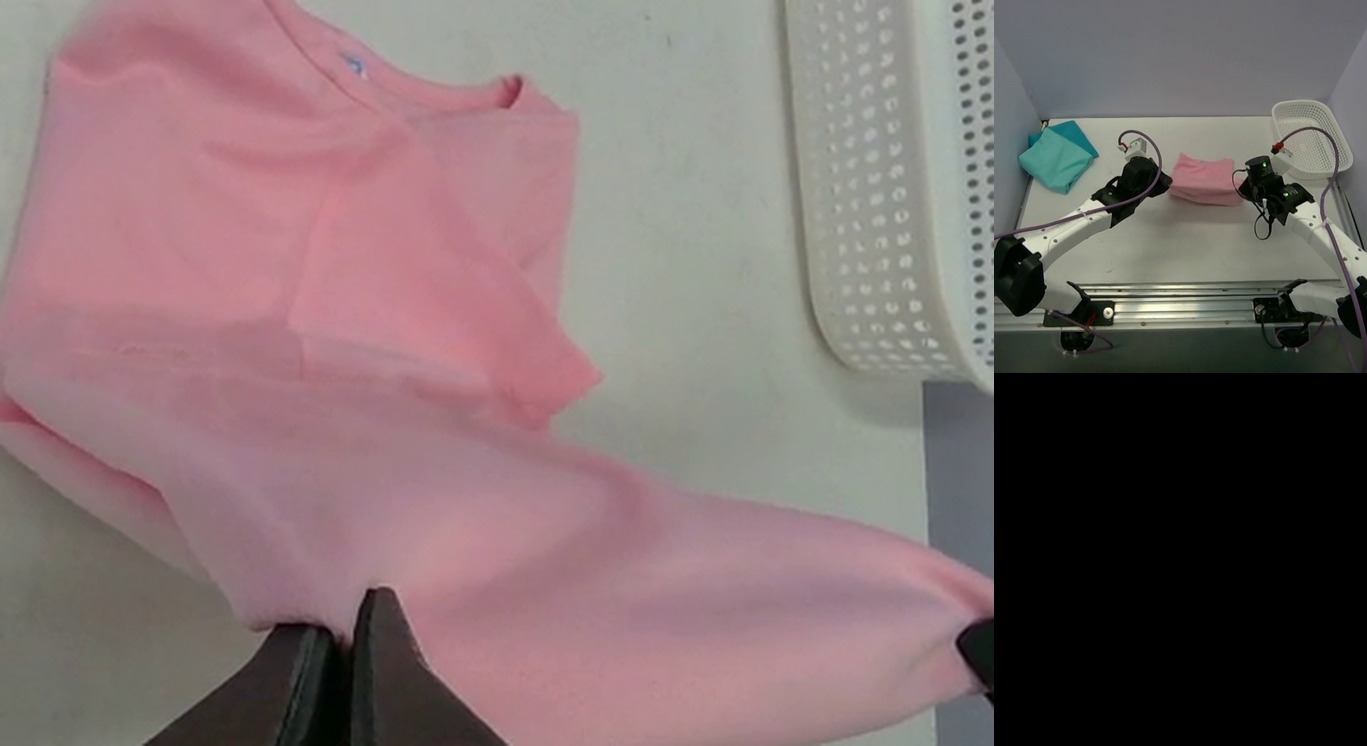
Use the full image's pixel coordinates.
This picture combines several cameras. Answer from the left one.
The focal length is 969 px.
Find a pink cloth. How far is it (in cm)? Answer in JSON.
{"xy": [347, 312], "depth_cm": 35.7}
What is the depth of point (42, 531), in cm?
29.8
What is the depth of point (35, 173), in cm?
30.0
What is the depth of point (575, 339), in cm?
44.2
